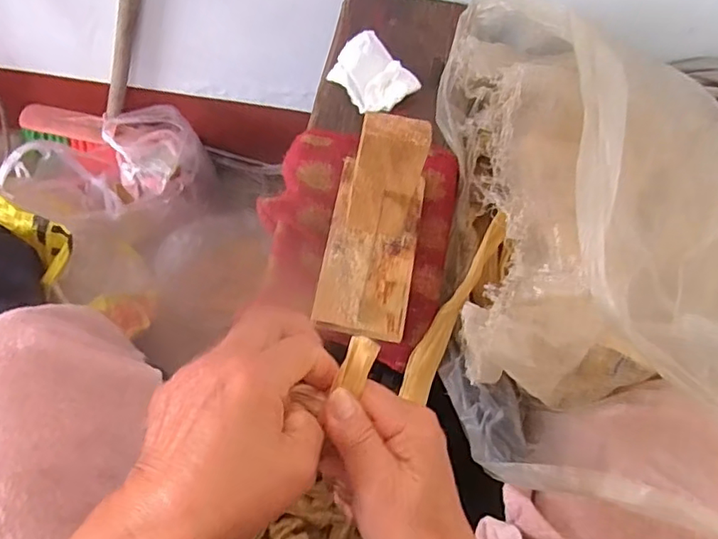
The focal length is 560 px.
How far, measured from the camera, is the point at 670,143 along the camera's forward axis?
44.7cm

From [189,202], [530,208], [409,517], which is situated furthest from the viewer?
[189,202]

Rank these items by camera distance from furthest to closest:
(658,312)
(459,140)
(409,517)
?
1. (459,140)
2. (658,312)
3. (409,517)

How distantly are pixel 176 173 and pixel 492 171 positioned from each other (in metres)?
0.48

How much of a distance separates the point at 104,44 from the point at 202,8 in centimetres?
16.1

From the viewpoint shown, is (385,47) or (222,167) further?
(222,167)

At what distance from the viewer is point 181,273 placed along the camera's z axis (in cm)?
81.8

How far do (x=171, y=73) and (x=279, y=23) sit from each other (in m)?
0.19

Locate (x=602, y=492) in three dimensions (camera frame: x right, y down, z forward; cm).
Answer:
(16.3, 14.9, 37.7)

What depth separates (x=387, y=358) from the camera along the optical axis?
1.550 feet

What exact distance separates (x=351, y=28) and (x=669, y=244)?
353 millimetres

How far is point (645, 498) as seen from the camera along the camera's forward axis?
1.194 ft

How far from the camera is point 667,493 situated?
14.50 inches

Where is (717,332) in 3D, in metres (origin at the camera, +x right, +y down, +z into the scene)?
(0.229, 0.040, 0.360)

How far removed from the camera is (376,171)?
384mm

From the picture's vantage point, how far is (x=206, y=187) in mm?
804

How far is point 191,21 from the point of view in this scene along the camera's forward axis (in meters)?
0.68

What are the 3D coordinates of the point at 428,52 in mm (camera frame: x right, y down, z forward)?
(69, -214, 557)

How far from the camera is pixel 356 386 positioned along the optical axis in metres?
0.29

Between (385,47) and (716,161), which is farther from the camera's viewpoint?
(385,47)

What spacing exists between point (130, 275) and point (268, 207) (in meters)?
0.44

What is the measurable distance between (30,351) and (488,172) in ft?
1.16

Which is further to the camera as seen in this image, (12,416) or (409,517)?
(12,416)
